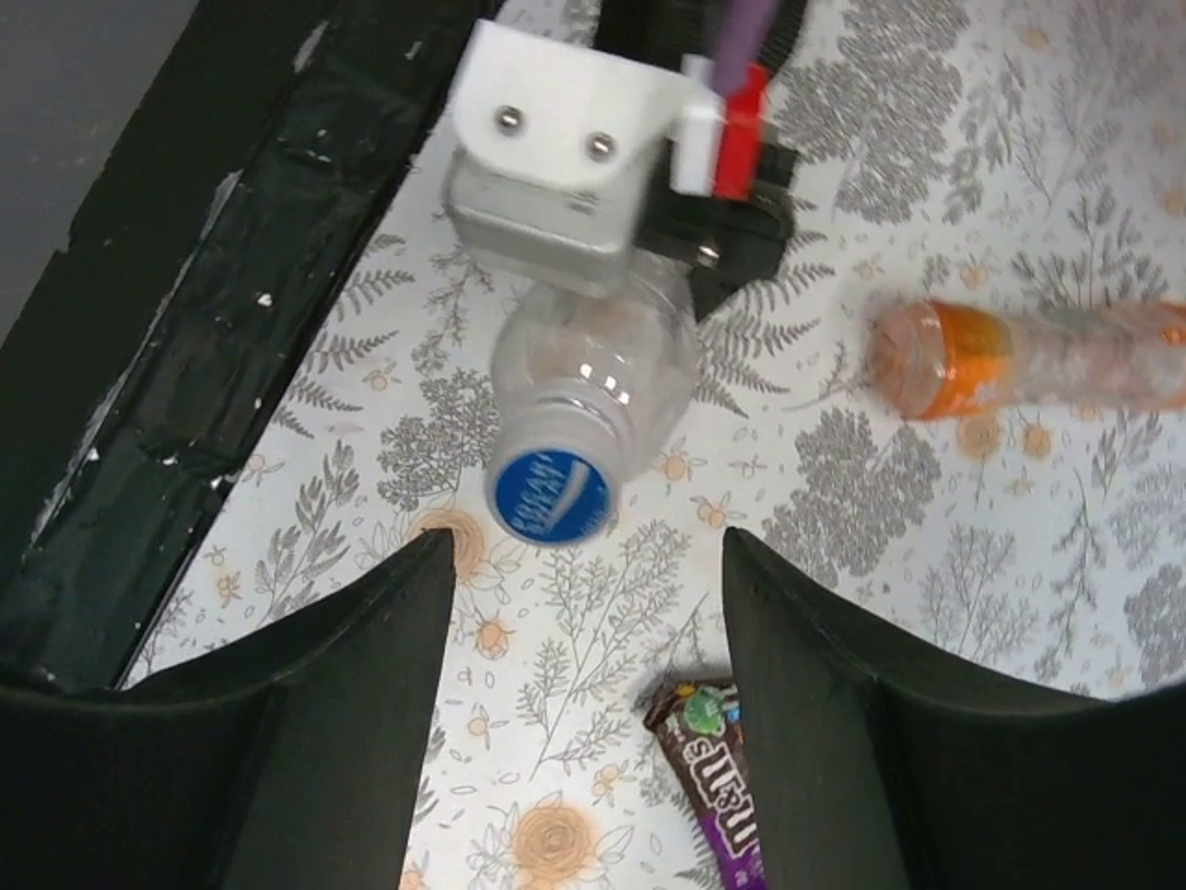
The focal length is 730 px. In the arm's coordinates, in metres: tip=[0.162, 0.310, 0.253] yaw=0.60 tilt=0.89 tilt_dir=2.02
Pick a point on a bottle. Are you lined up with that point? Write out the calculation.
Bottle: at (595, 375)
Going straight down, the gripper lands at: (581, 542)
Error right in the image: about 0.007 m
Error up in the image: about 0.038 m
Image right, in the arm's axes = (cos(yaw), sin(yaw)) = (cos(0.60), sin(0.60)) = (0.825, 0.565)
Image up, in the arm's axes = (-sin(yaw), cos(yaw)) = (-0.565, 0.825)
Move = error right * image right + error up * image up = 0.007 * (0.825, 0.565) + 0.038 * (-0.565, 0.825) = (-0.016, 0.035) m
Goal = tip + move = (0.162, 0.310) + (-0.016, 0.035) = (0.146, 0.345) m
Distance to move = sqrt((-0.016)^2 + 0.035^2) = 0.038 m
Lined up (within 0.02 m)? 0.038 >= 0.02, so no
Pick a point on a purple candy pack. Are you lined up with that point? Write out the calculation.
Purple candy pack: at (693, 718)
Going straight down, the gripper lands at: (581, 542)
Error right in the image: about 0.093 m
Error up in the image: about -0.121 m
Image right, in the arm's axes = (cos(yaw), sin(yaw)) = (cos(0.60), sin(0.60)) = (0.825, 0.565)
Image up, in the arm's axes = (-sin(yaw), cos(yaw)) = (-0.565, 0.825)
Move = error right * image right + error up * image up = 0.093 * (0.825, 0.565) + (-0.121) * (-0.565, 0.825) = (0.145, -0.047) m
Goal = tip + move = (0.162, 0.310) + (0.145, -0.047) = (0.307, 0.263) m
Distance to move = sqrt(0.145^2 + (-0.047)^2) = 0.152 m
Lined up (within 0.02 m)? 0.152 >= 0.02, so no
